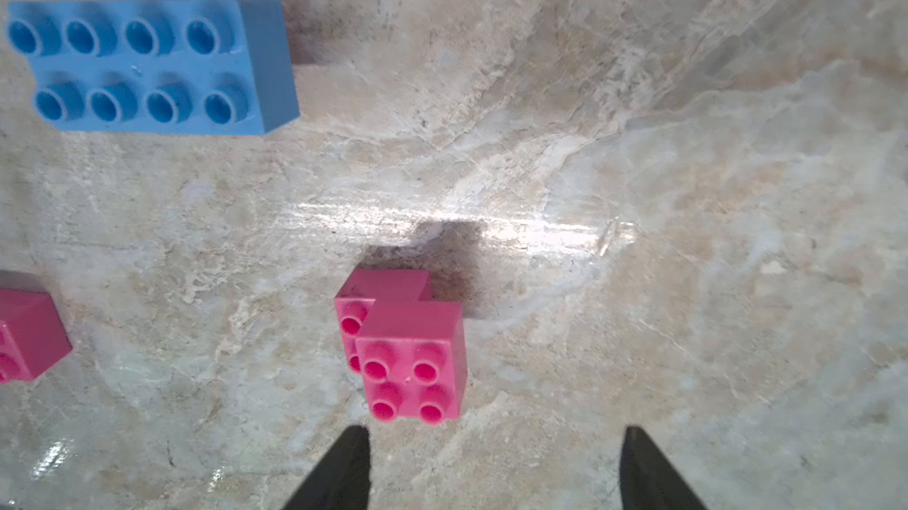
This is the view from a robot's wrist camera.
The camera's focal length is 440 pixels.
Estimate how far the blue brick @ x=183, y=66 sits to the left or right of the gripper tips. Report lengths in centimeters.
Left by 8.2 centimeters
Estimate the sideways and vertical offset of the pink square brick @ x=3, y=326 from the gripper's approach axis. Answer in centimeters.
Left by 21.0 centimeters; down by 4.0 centimeters
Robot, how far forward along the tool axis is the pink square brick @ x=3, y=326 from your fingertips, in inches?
About 3.1 inches
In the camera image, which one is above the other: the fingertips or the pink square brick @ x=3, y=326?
The pink square brick @ x=3, y=326
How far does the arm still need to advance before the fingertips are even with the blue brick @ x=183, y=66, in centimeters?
About 5.2 centimeters
